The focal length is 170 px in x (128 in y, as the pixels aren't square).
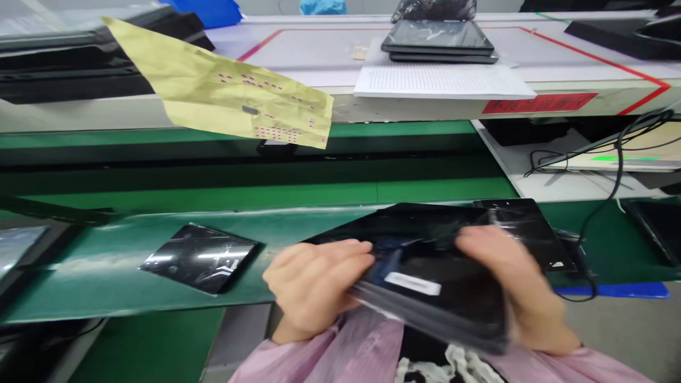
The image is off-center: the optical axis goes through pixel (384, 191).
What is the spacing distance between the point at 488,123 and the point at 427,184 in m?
0.524

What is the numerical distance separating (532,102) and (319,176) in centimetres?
73.5

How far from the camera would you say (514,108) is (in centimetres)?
24.0

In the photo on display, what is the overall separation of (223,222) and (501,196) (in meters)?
1.000

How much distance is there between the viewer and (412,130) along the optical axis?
789 millimetres

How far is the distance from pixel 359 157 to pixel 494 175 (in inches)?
24.44

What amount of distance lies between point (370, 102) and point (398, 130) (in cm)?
60.4

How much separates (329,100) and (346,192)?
20.39 inches

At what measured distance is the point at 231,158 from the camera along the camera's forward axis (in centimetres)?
79.1

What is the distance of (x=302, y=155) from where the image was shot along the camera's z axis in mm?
762

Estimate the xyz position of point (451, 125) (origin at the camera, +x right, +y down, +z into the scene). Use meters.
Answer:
(0.339, -0.443, 0.858)

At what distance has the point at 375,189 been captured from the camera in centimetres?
68.5

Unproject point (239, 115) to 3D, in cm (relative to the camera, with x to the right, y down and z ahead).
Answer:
(-19.0, -13.2, 22.0)

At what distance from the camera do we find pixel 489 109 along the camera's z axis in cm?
23.6

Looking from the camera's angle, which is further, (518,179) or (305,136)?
(518,179)

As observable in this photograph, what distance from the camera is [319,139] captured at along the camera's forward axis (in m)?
0.270

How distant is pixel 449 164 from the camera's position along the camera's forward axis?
770mm

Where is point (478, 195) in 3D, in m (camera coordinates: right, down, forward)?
(0.357, 0.020, 0.640)

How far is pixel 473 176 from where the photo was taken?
30.32 inches
